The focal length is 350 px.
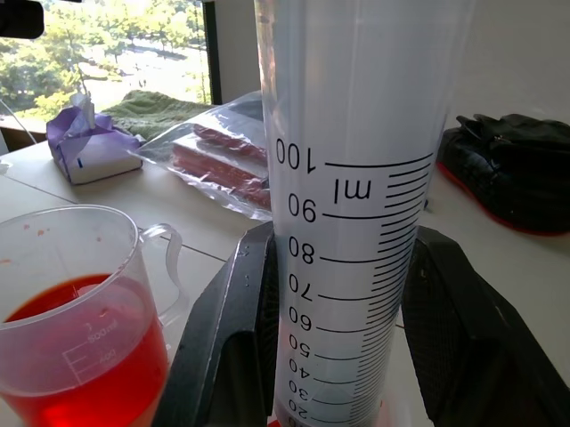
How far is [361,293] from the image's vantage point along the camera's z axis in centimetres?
7.4

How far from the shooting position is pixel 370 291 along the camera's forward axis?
7.5cm

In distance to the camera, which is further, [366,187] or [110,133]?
[110,133]

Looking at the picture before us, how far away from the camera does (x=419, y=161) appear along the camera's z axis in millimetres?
63

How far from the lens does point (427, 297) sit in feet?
0.231

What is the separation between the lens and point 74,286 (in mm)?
235

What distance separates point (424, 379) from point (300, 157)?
53mm

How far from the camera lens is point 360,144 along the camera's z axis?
0.059 m

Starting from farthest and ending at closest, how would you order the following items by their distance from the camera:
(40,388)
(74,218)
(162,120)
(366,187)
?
(162,120)
(74,218)
(40,388)
(366,187)

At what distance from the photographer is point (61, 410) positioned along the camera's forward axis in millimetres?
182

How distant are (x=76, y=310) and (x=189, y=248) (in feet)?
0.664

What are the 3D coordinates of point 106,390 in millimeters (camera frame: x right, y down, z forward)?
(-95, 98, 192)

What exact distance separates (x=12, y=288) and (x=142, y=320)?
0.084 metres

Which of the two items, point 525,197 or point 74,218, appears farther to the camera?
point 525,197

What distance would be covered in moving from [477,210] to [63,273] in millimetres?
424

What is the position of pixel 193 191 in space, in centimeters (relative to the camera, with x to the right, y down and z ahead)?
(-11.1, -2.6, 45.7)

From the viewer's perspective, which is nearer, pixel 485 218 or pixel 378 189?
pixel 378 189

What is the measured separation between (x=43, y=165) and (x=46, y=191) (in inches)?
3.57

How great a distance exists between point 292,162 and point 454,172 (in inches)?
18.03

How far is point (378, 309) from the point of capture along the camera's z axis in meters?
0.079

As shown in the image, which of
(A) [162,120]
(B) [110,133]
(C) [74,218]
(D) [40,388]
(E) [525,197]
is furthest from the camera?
(A) [162,120]

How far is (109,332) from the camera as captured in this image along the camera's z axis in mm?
178

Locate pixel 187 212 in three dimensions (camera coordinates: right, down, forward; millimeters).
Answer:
(-109, 1, 419)
